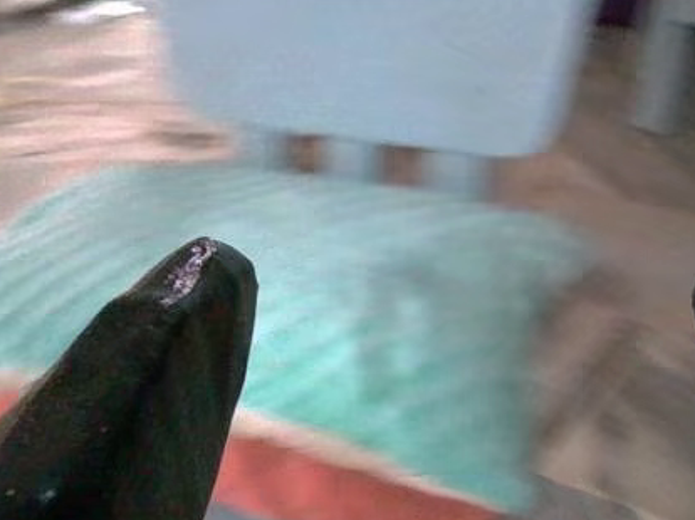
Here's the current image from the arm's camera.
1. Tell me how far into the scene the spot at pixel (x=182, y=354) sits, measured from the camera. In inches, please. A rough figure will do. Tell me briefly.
The spot at pixel (x=182, y=354) has a depth from the camera of 3 inches.
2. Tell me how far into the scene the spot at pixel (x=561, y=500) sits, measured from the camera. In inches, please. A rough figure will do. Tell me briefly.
The spot at pixel (x=561, y=500) has a depth from the camera of 33 inches.
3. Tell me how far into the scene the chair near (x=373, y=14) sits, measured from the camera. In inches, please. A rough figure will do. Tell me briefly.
The chair near (x=373, y=14) has a depth from the camera of 21 inches.
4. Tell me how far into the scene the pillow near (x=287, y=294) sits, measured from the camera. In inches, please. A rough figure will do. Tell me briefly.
The pillow near (x=287, y=294) has a depth from the camera of 17 inches.
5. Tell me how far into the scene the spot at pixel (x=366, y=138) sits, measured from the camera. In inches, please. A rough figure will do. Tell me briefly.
The spot at pixel (x=366, y=138) has a depth from the camera of 23 inches.
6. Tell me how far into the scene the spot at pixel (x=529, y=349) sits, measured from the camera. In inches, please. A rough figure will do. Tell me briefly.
The spot at pixel (x=529, y=349) has a depth from the camera of 15 inches.
